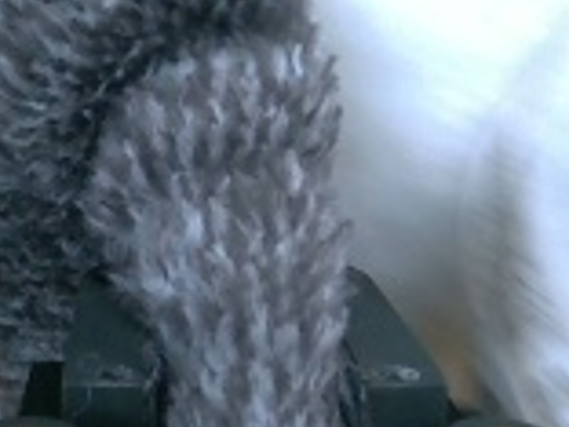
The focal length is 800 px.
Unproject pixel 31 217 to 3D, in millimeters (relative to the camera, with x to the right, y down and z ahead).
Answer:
(-33, 0, 101)

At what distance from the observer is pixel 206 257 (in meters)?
0.08

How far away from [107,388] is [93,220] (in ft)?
0.09

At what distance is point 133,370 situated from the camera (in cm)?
7.5

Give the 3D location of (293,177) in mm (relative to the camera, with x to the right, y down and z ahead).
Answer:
(1, -4, 86)

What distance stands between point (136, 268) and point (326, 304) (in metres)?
0.02

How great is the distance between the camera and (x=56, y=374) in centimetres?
8.5

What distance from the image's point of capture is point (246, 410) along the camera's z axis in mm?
73

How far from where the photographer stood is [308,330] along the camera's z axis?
7.8 centimetres

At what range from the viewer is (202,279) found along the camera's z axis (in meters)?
0.08

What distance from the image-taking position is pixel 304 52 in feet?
0.30

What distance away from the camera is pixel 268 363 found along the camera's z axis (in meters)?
0.08

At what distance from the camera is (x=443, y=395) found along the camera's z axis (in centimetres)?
7.7

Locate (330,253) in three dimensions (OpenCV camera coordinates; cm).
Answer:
(0.4, 0.4, 8.4)
